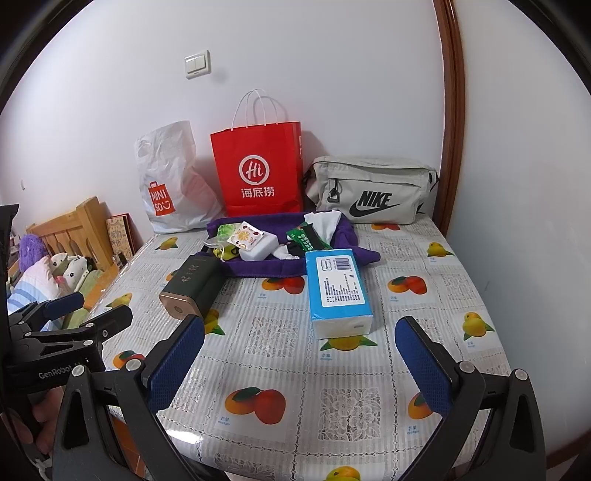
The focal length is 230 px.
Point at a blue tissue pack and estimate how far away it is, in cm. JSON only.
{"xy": [339, 304], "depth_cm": 32.1}
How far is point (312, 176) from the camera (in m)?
0.651
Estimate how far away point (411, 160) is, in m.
0.585
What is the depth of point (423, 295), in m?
0.389
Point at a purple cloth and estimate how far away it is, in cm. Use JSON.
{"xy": [277, 224], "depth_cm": 61.8}
